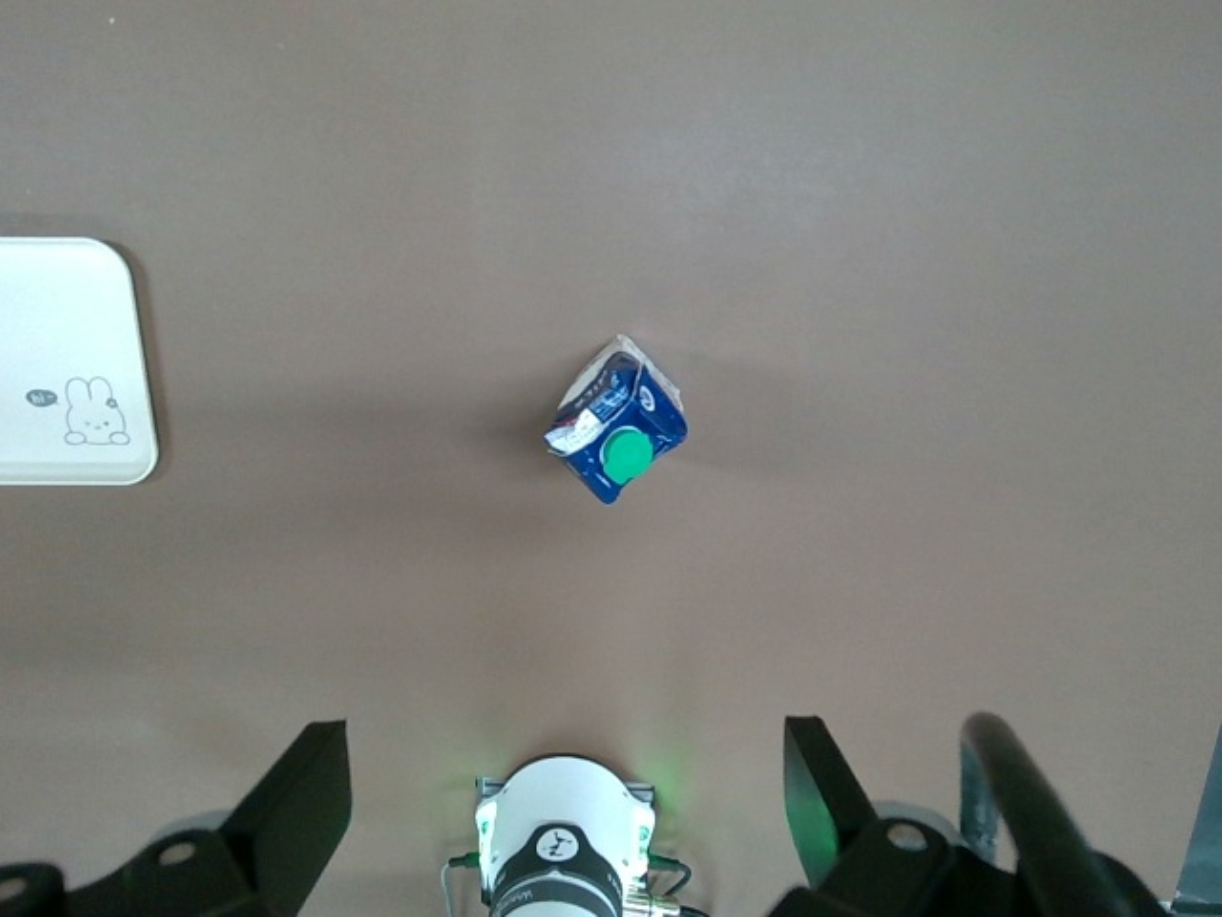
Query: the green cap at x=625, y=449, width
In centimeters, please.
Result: The green cap at x=625, y=449 measures 3.4 centimeters across.
